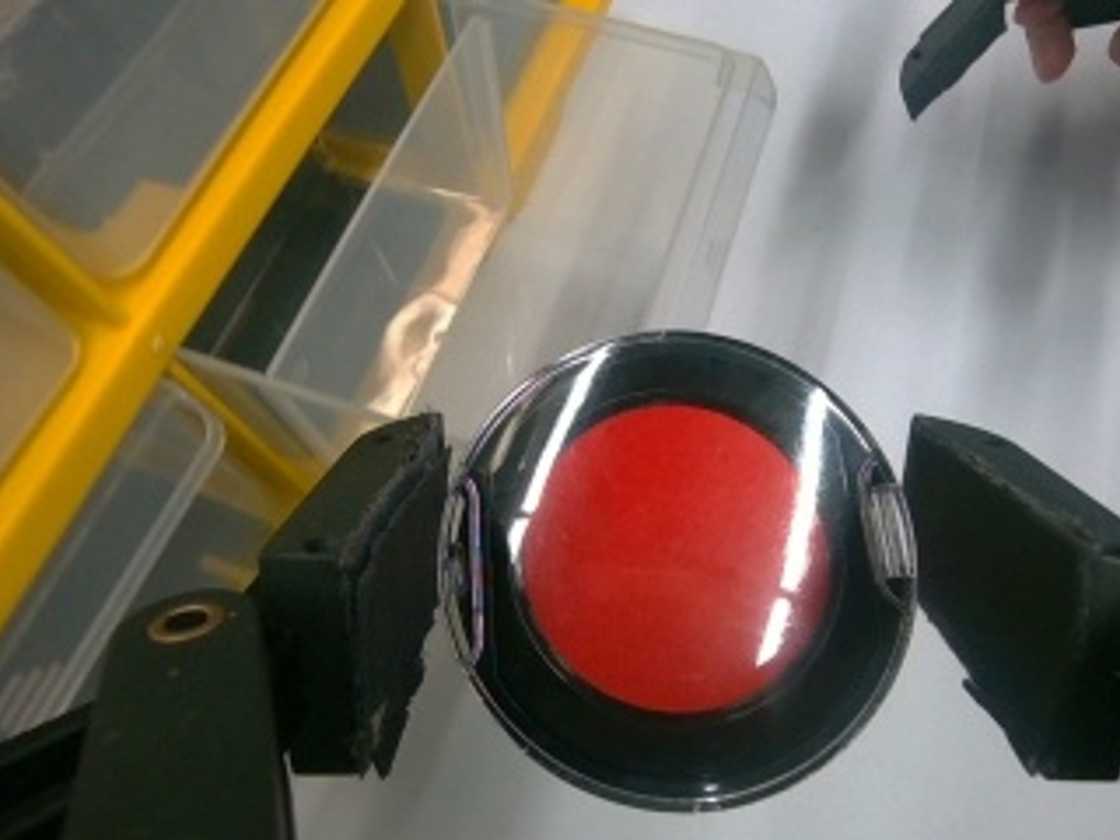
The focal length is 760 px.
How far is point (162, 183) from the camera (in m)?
0.135
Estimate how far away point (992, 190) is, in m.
0.301
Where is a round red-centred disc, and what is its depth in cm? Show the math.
Location: (673, 558)
Opposite edges: (540, 504), (819, 615)
Apparent size = √((819 - 540)² + (615 - 504)²) = 300 px
Actual size ≈ 3.3 cm
Distance from the camera = focal length × actual size / apparent size = 760 × 3.3 / 300 = 8.4 cm
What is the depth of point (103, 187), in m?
0.123
